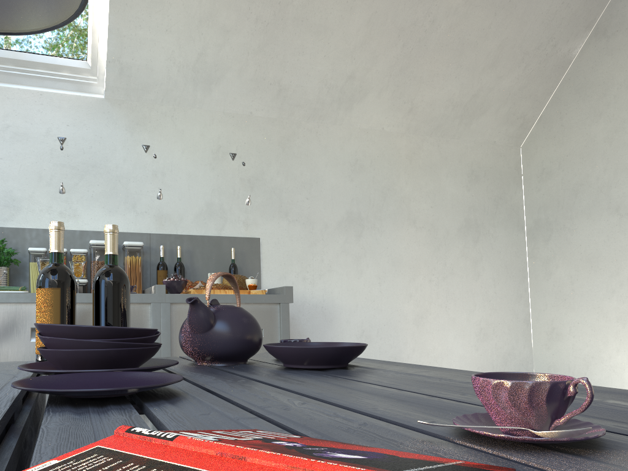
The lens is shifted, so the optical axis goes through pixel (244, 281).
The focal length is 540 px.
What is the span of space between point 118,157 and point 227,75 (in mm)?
923

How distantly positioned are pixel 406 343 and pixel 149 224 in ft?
6.93

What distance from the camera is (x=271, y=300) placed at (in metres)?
3.16

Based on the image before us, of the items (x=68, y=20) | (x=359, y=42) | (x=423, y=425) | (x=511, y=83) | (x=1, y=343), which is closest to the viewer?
(x=423, y=425)

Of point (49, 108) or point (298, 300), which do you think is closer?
point (49, 108)

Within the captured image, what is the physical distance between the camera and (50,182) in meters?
3.36

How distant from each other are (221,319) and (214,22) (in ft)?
8.84

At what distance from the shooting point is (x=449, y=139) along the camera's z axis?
4375 mm

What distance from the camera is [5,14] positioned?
1147 millimetres

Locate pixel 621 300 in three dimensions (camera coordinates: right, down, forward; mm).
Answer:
(2622, 133, 3765)

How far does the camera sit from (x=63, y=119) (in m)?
3.42

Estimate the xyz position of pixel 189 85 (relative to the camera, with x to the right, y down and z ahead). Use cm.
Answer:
(-38, -131, 358)

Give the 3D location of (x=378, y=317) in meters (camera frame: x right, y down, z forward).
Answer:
(0.98, 0.27, 4.03)

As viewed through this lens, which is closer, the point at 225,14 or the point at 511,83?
the point at 225,14

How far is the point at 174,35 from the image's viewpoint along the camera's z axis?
11.0ft

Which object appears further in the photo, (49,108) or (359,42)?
(359,42)

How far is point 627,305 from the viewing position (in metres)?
3.73

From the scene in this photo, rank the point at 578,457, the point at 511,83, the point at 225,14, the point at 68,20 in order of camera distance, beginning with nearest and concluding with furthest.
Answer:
1. the point at 578,457
2. the point at 68,20
3. the point at 225,14
4. the point at 511,83

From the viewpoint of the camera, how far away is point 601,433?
0.42 metres

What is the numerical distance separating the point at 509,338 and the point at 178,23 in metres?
3.46

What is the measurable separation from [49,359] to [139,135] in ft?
9.36

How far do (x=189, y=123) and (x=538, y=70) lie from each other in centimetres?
273

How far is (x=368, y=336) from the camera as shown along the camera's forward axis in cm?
400
